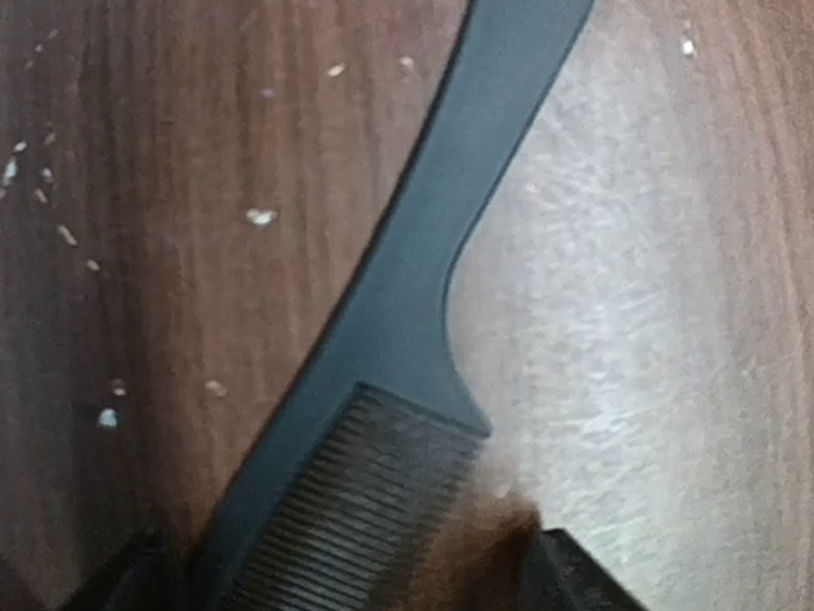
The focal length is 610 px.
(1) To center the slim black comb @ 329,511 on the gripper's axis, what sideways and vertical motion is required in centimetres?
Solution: Roughly 0.4 centimeters to the left and 0.8 centimeters up.
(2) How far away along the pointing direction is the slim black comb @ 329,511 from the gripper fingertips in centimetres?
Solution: 0.6 centimeters along the approach axis.
